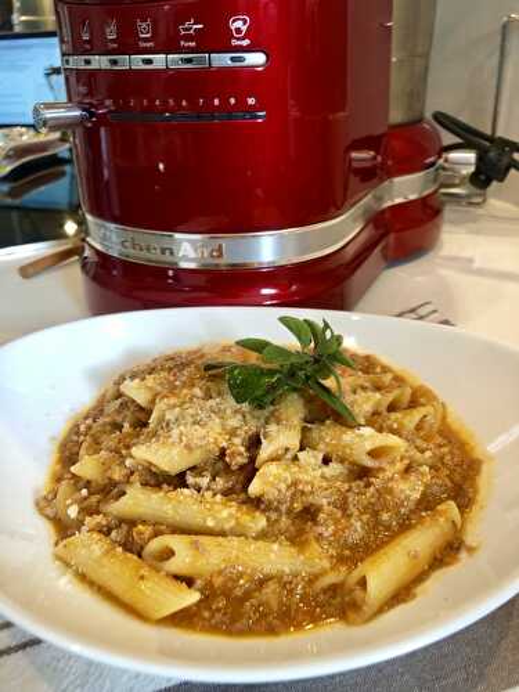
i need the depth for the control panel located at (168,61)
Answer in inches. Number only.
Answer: 25
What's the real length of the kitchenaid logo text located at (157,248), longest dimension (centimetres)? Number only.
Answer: 9
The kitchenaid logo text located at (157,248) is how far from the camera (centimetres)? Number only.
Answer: 71
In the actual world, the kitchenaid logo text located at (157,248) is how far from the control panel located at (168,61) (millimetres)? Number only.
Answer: 129
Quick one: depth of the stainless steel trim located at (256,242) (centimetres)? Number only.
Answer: 70
